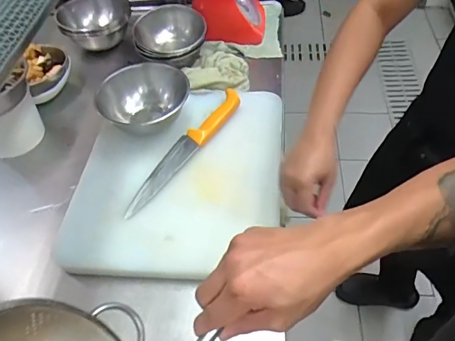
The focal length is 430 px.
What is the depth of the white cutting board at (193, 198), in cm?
73.8
